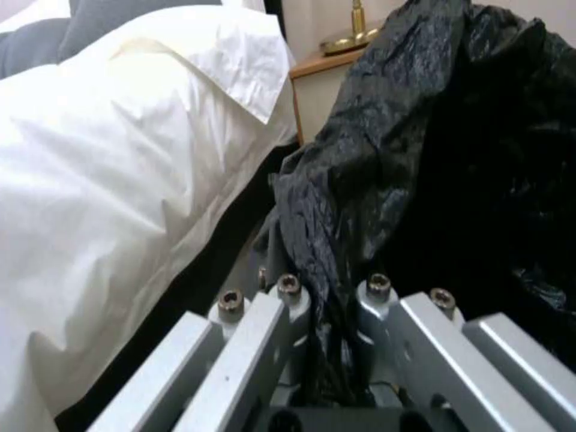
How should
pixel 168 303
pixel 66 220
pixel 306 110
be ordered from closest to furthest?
1. pixel 66 220
2. pixel 168 303
3. pixel 306 110

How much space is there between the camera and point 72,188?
29.4 cm

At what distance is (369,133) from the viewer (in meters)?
0.115

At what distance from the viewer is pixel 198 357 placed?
7.5 cm

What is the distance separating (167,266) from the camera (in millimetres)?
408

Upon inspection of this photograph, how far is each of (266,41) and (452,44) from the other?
481 millimetres

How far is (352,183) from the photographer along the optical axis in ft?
0.365

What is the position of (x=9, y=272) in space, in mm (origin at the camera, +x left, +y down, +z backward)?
(224, 36, -232)

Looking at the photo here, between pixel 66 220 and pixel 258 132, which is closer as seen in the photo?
pixel 66 220

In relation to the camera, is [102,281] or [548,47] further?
[102,281]

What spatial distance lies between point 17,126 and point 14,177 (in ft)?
0.152

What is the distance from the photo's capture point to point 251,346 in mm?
74

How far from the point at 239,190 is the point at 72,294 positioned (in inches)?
14.25

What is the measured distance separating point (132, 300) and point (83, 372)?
0.247 ft

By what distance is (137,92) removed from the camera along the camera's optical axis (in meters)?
0.407

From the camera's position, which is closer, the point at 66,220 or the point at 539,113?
the point at 539,113

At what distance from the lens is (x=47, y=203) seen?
27.0cm

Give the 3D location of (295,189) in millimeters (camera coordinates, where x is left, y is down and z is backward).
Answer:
(-3, -7, -113)

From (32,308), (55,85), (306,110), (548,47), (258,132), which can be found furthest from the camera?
(306,110)

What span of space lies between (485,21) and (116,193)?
355mm

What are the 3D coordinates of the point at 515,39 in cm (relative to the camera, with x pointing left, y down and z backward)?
(-10.6, -6.1, -13.4)

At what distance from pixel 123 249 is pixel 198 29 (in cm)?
33.3

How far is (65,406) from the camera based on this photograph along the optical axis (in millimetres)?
277
